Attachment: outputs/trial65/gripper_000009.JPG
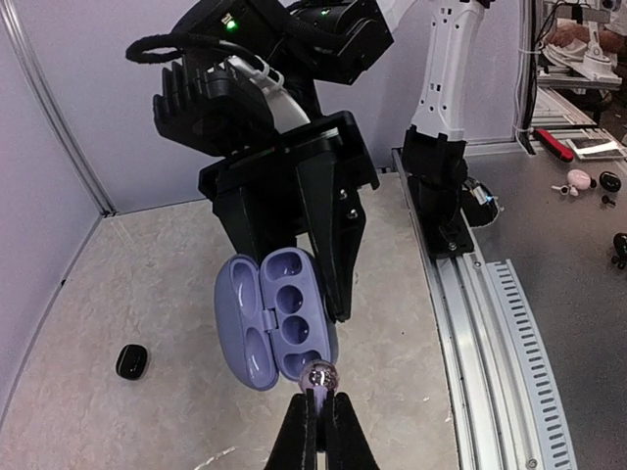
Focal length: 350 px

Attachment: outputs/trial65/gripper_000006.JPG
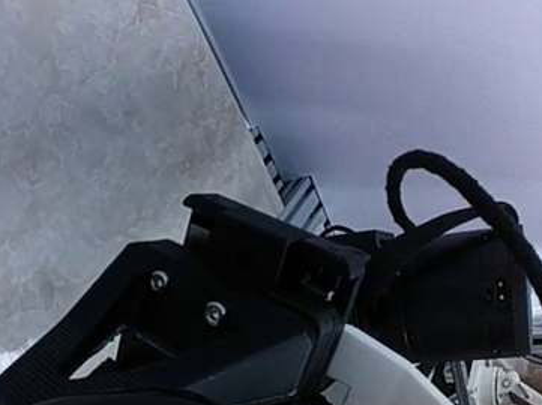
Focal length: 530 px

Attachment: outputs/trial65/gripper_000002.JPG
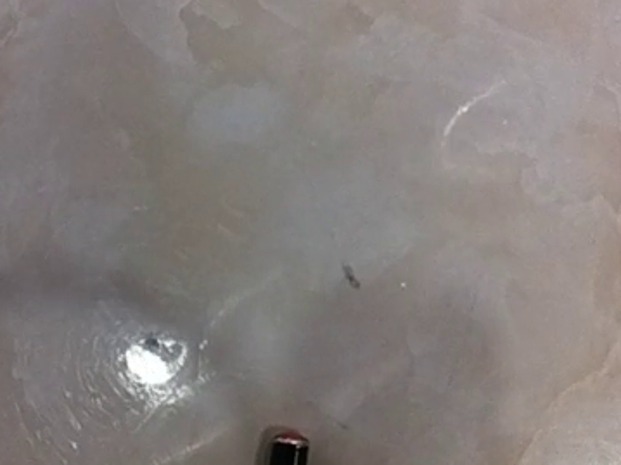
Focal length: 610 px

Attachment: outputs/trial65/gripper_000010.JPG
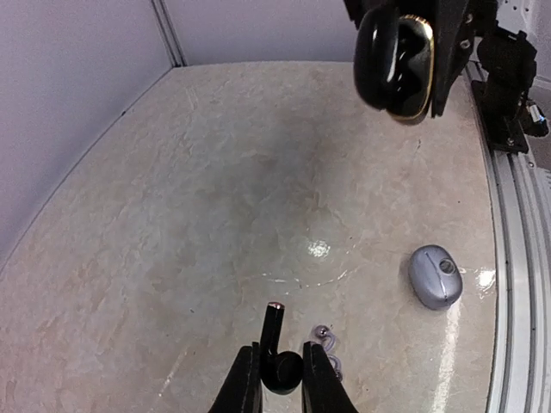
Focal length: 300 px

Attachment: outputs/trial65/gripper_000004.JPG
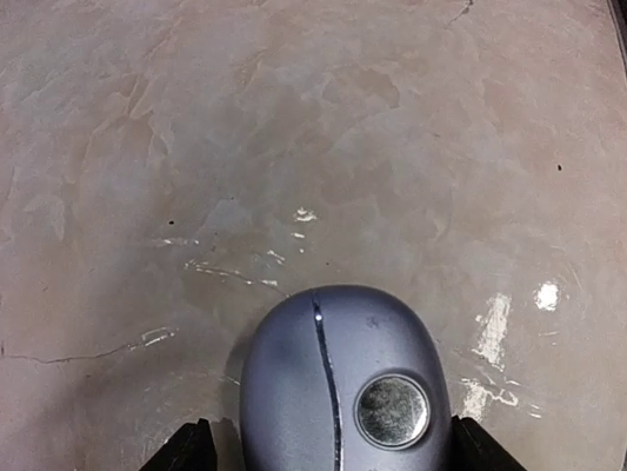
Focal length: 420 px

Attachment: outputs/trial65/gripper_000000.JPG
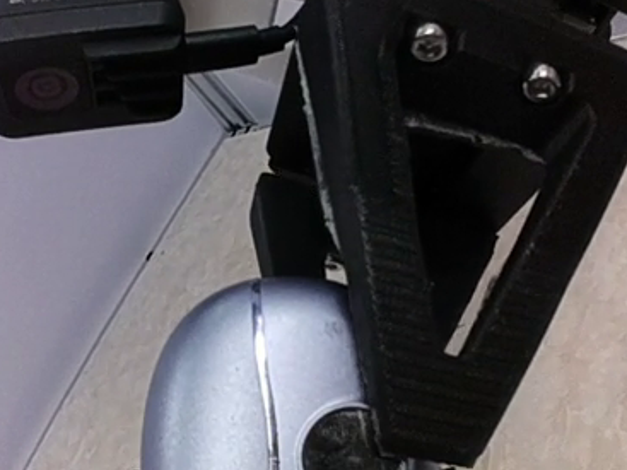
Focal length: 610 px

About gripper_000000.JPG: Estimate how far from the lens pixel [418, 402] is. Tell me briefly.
Roughly 0.081 meters.
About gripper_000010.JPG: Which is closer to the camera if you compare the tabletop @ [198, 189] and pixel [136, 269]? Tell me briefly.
Pixel [136, 269] is closest.
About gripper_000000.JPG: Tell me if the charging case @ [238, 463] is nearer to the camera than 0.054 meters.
no
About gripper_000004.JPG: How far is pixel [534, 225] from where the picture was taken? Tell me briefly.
Depth: 0.128 meters.
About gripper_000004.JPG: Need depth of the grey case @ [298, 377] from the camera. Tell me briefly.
Around 0.083 meters.
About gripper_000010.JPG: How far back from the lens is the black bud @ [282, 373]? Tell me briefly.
It's about 0.088 meters away.
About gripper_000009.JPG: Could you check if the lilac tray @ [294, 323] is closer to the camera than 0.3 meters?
yes
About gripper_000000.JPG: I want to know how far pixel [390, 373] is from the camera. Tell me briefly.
Roughly 0.081 meters.
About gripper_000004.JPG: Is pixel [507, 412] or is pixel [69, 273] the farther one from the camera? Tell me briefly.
The more distant is pixel [69, 273].
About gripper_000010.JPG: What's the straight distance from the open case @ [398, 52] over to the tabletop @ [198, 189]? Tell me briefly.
About 0.338 meters apart.
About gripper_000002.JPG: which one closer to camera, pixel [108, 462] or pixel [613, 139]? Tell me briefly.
Pixel [108, 462] is the nearer one.
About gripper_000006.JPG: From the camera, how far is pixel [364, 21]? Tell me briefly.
The depth is 0.589 meters.
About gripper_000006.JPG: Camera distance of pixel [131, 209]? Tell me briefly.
Roughly 0.454 meters.
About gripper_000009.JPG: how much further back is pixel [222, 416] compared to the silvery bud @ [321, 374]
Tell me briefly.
Around 0.261 meters deeper.
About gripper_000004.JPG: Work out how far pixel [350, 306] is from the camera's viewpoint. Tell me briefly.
About 0.091 meters.
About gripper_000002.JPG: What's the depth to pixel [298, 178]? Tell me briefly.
Approximately 0.113 meters.
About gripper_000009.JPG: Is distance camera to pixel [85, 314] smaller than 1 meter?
yes
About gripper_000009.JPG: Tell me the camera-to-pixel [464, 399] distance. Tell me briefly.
Pixel [464, 399] sits about 0.327 meters away.
